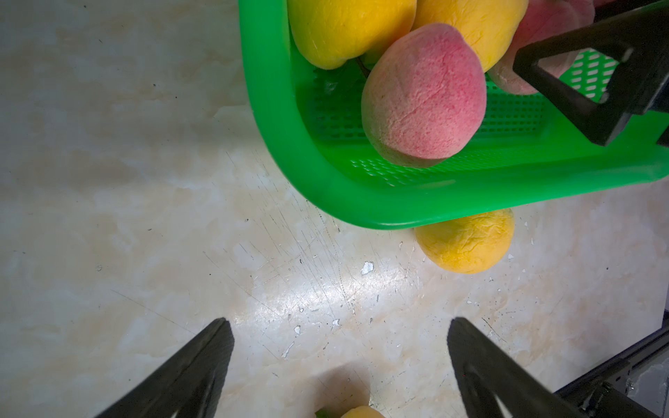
[request] gripper to the peach seen at (423, 93): go left or go right?
[reply] right
[request] In the gripper frame, how far must I translate up or down so I'm aligned with the peach seen at (423, 93)? In cm, please.
[reply] 8.1 up
[request] What is the remaining forward travel for the fingers to reach the peach seen at (423, 93)? In cm, please.
[reply] 6.3
[request] What lateral and vertical jog brings the TCP onto the line toward the green basket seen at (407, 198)? In cm, please.
[reply] 3.4 to the right, then 3.9 up
[request] In gripper-forward terms, how far away is the green basket from the tips? In cm, please.
[reply] 3.8
